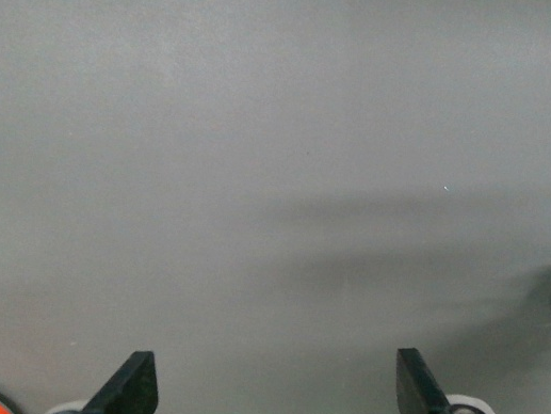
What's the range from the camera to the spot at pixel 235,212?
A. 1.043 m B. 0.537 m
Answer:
B
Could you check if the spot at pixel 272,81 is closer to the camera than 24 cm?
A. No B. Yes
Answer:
A
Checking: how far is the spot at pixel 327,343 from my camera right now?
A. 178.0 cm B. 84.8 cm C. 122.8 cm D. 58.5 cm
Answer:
D
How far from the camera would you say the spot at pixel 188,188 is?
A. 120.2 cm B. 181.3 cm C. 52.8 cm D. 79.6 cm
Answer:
C
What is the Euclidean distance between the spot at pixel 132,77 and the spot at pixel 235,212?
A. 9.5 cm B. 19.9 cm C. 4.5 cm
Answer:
B
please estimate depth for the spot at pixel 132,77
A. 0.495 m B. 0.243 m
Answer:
A
